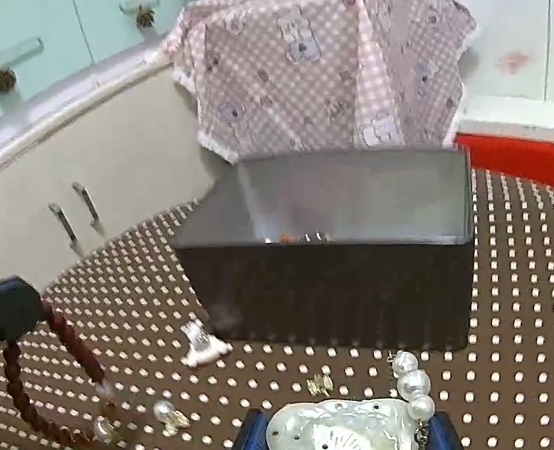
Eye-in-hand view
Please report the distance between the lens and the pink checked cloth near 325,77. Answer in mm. Somewhere near 923 mm.
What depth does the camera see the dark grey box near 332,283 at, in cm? Around 19.7 cm.
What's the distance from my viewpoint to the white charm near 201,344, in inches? About 9.5 in.
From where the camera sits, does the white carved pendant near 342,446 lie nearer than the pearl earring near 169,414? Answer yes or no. yes
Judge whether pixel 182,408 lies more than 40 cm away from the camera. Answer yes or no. no
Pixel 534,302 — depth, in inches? 8.3 in from the camera.
